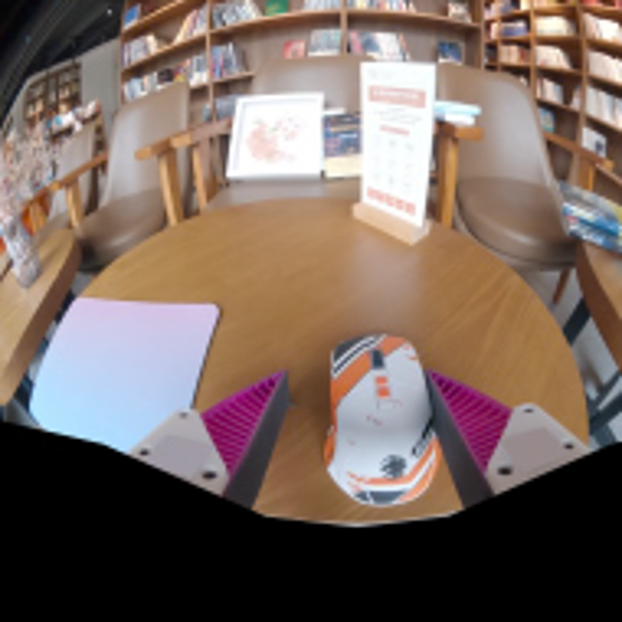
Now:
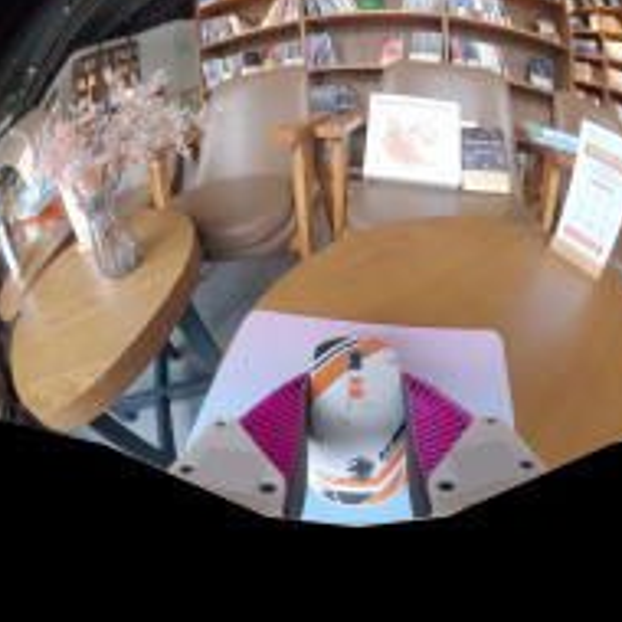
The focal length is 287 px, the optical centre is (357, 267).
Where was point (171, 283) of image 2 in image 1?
[49, 286]
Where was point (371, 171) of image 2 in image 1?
[235, 173]
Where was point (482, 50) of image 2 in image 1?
[383, 40]
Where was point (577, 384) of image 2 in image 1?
[305, 371]
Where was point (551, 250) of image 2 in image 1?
[354, 219]
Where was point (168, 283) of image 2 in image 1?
[48, 286]
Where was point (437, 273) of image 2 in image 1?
[202, 256]
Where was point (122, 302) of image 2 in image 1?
[27, 304]
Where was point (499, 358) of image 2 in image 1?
[209, 332]
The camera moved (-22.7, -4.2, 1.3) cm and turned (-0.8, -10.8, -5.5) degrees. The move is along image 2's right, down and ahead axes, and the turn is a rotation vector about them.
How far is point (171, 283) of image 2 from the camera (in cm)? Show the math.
Match in image 1: (49, 286)
Lens distortion: too large to triangulate
Depth: about 33.2 cm
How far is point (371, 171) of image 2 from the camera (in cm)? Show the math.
Match in image 1: (235, 173)
Lens distortion: too large to triangulate
Depth: about 81.0 cm
